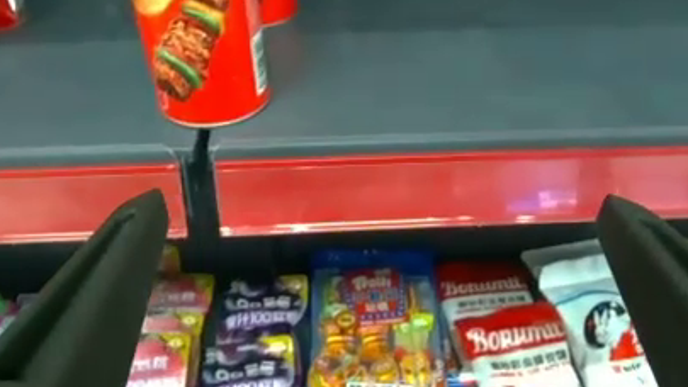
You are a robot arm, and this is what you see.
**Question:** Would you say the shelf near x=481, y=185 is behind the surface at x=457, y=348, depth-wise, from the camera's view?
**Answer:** no

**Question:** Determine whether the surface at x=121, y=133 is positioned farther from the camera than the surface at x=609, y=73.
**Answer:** no

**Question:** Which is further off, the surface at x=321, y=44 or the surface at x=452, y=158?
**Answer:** the surface at x=321, y=44

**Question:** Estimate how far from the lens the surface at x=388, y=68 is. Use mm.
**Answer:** 370 millimetres

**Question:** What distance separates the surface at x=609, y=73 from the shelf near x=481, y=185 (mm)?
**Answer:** 136 millimetres

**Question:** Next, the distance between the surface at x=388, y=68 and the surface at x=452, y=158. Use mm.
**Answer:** 99 millimetres

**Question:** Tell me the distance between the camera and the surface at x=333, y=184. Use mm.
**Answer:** 298 millimetres

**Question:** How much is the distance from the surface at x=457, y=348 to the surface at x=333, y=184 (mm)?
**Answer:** 423 millimetres

